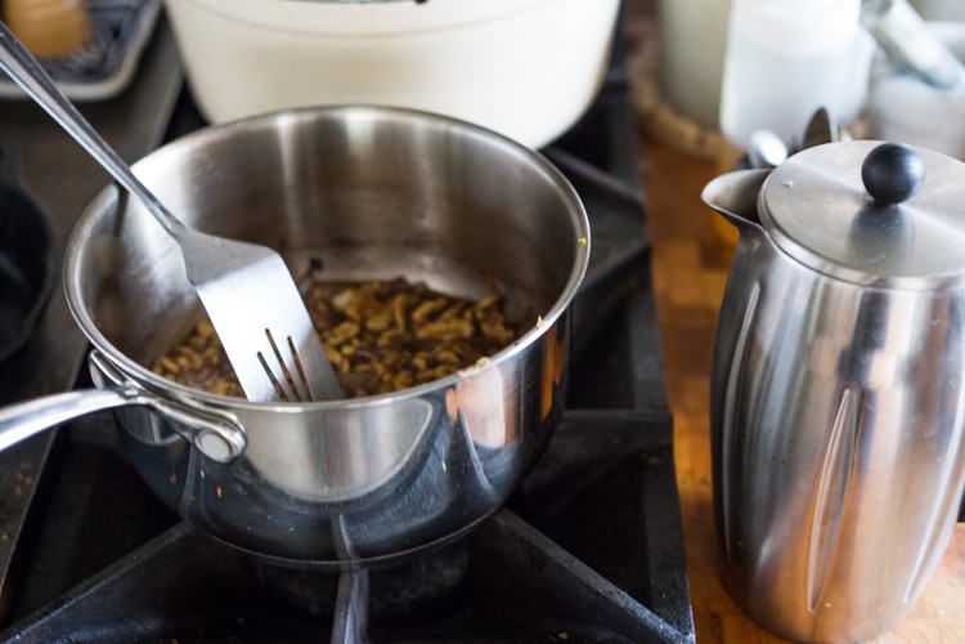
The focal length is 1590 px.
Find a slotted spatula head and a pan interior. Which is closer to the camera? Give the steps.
Slotted spatula head: pixel (259, 318), depth ≈ 58.1 cm
Pan interior: pixel (330, 217), depth ≈ 68.1 cm
Comparison: 58.1 < 68.1
Closer: slotted spatula head
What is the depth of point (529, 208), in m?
0.622
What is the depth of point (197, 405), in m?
0.489
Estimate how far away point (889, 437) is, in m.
0.499
